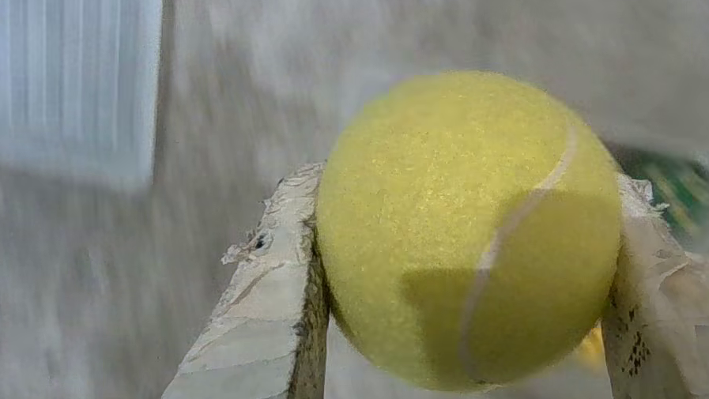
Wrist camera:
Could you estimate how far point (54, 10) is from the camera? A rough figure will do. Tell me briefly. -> It's about 0.49m away.
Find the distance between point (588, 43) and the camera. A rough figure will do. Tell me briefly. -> Depth: 0.37m.
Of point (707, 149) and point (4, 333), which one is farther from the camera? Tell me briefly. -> Point (4, 333) is further.
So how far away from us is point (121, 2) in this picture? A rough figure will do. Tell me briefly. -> 0.47m.
